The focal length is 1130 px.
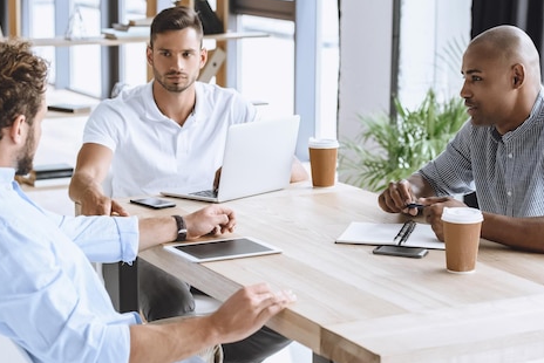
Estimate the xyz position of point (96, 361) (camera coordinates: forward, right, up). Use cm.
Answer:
(189, -29, -30)

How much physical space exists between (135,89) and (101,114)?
183 millimetres

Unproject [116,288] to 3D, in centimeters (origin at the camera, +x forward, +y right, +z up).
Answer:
(298, -41, -28)

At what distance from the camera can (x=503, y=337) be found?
1.91 metres

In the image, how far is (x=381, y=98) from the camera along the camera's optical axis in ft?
19.7

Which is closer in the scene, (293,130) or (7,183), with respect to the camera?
(7,183)

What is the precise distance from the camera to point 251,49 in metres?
7.68

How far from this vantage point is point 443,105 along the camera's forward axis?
524cm

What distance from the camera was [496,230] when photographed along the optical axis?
2.48 m

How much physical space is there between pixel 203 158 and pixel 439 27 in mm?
2571

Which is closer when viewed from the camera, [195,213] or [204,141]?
[195,213]

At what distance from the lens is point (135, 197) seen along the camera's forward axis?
10.1 feet

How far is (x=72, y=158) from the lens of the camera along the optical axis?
768 cm

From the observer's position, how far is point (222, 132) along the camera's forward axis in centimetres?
355

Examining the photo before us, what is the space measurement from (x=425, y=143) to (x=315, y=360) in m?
2.13

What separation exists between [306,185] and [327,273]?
36.1 inches

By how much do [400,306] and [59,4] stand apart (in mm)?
8989

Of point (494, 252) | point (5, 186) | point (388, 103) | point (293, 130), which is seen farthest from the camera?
point (388, 103)

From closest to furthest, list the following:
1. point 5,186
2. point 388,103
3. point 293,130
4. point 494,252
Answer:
point 5,186 → point 494,252 → point 293,130 → point 388,103

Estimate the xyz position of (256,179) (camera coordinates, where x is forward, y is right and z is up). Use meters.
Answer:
(3.01, -0.04, 0.00)

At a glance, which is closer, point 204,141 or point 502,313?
point 502,313

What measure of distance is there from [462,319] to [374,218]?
2.65ft

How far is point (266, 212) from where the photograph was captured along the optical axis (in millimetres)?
2852
